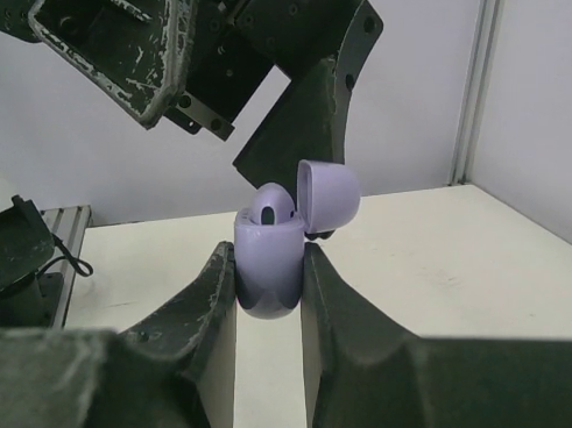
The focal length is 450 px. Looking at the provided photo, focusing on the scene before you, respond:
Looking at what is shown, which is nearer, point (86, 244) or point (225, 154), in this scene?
point (86, 244)

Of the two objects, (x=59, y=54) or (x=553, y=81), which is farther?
(x=553, y=81)

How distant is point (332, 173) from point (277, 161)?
6.7cm

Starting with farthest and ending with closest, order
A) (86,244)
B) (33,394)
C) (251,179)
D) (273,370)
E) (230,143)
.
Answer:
1. (230,143)
2. (86,244)
3. (273,370)
4. (251,179)
5. (33,394)

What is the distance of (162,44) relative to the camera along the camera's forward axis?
0.380 ft

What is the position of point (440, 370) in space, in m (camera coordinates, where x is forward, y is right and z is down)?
(0.033, 0.011, 0.011)

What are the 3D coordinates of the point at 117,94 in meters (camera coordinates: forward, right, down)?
(0.119, -0.045, -0.032)

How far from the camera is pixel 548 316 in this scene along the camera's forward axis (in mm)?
532

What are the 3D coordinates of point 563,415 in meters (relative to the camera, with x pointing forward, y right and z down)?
(0.031, 0.019, 0.014)

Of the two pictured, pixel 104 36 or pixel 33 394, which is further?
pixel 104 36

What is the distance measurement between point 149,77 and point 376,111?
767 mm

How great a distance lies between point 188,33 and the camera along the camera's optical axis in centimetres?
12.0

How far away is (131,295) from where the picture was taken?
21.82 inches

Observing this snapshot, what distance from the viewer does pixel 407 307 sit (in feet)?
1.786

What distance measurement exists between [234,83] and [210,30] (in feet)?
0.104

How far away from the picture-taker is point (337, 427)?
64mm

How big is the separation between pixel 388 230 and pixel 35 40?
553mm

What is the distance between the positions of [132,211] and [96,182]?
8.0 centimetres

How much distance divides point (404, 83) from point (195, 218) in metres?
0.452

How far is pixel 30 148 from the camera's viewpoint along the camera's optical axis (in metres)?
0.701

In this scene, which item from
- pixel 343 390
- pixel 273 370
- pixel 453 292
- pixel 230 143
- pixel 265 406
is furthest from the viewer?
pixel 230 143

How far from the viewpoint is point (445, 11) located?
0.786 meters

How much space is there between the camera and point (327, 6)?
209mm
